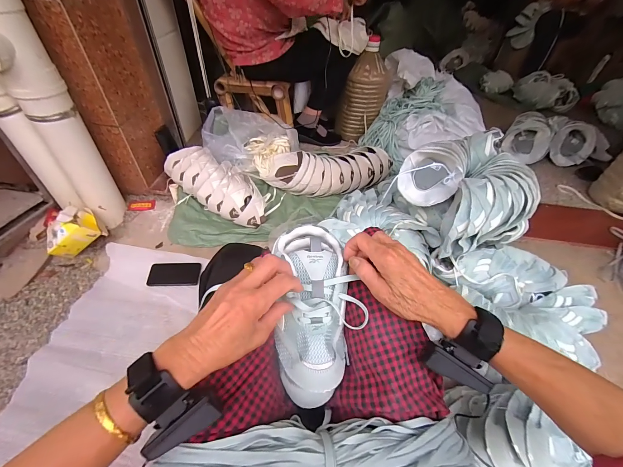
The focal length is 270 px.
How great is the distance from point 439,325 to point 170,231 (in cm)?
90.2

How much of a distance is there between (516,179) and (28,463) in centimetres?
93.9

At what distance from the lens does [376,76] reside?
1140mm

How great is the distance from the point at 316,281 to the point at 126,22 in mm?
995

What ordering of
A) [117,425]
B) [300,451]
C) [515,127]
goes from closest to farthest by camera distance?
[117,425] → [300,451] → [515,127]

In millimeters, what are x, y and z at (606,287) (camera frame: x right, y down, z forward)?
(950, 173, 884)

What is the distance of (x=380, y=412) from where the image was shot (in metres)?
0.323

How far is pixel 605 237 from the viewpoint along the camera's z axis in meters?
0.984

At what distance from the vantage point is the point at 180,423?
0.263 meters

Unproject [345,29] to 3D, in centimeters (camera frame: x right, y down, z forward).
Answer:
(12.6, -76.6, 102.8)

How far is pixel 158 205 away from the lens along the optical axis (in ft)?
3.327

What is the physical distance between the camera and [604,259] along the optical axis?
941 millimetres

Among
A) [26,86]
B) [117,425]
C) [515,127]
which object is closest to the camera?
[117,425]

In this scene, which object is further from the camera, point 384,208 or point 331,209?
point 331,209

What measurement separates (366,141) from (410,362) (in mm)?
1087

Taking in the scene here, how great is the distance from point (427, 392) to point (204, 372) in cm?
26.4

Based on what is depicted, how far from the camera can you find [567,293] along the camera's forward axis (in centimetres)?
69.8

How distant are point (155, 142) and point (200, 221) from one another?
0.384m

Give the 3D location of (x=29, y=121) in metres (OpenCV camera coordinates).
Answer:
(-0.742, -0.293, 0.721)

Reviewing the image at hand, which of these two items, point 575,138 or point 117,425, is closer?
point 117,425

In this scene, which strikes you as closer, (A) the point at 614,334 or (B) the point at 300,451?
(B) the point at 300,451

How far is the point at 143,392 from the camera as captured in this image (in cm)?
23.5

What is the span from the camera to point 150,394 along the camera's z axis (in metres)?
0.237
